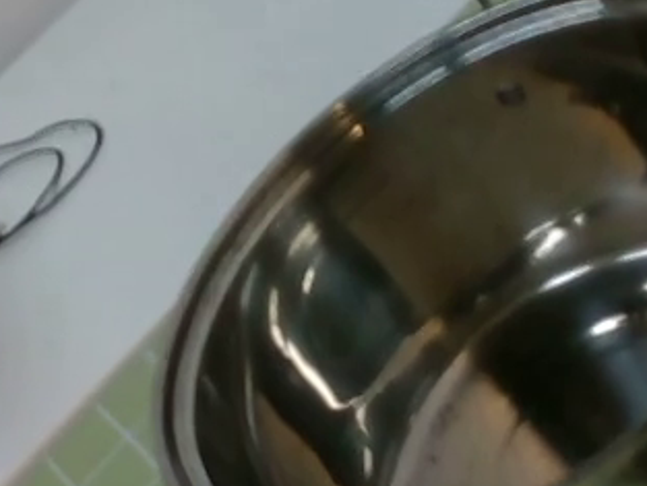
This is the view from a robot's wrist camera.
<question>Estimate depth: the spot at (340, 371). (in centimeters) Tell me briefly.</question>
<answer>About 48.2 centimetres from the camera.</answer>
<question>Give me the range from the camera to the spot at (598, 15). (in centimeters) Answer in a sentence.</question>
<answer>It's 45.0 centimetres away.</answer>
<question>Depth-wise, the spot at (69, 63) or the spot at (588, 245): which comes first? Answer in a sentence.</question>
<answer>The spot at (588, 245) is in front.</answer>
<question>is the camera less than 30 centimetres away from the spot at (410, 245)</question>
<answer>no</answer>
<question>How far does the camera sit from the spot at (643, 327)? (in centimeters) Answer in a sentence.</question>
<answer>The spot at (643, 327) sits about 47.9 centimetres away.</answer>
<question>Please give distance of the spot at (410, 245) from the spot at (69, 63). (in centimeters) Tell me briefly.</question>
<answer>Just about 71.1 centimetres.</answer>
